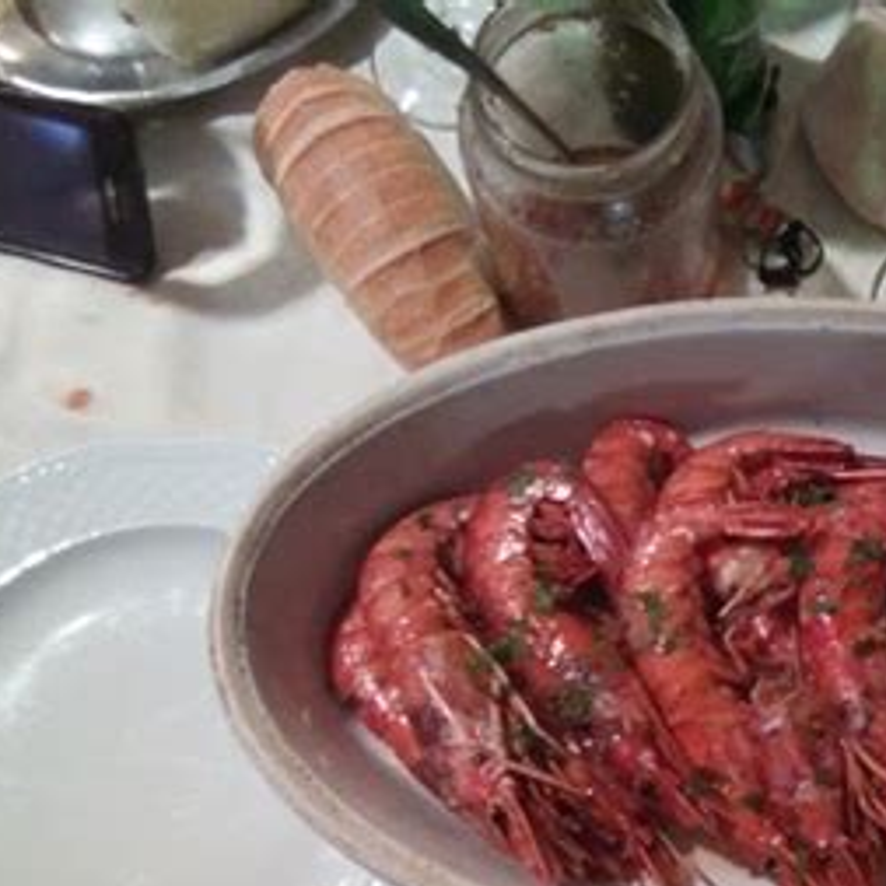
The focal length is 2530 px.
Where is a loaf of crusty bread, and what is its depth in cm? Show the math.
Pixel: (376, 211)
Endpoints: (285, 75), (464, 348)
Span in pixels = sqrt((464 - 285)**2 + (348 - 75)**2) = 326 px
Real span ~ 11.8 cm
Depth = focal length * real span / span in pixels = 2530 * 11.8 / 326 = 91.6 cm
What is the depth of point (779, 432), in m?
0.907
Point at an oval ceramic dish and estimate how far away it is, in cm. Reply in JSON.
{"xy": [863, 407], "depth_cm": 90.9}
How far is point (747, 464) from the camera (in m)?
0.886
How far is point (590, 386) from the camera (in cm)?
87.6
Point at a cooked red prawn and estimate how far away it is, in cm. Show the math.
Pixel: (576, 656)
Endpoints: (502, 481), (674, 884)
Span in pixels = sqrt((674 - 502)**2 + (884 - 481)**2) = 438 px
Real span ~ 14.7 cm
Depth = focal length * real span / span in pixels = 2530 * 14.7 / 438 = 84.9 cm
